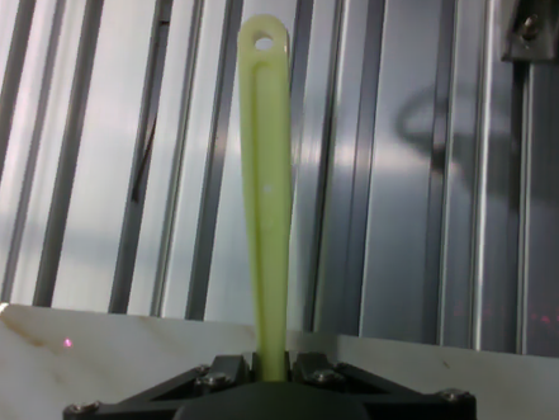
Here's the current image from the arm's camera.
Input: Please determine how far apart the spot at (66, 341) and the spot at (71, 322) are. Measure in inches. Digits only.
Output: 0.4
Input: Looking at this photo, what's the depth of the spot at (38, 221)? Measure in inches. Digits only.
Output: 12.2
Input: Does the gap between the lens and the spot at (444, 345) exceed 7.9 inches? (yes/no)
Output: yes
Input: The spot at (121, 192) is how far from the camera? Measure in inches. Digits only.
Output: 12.2
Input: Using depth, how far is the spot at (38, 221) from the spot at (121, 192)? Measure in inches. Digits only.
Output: 1.8
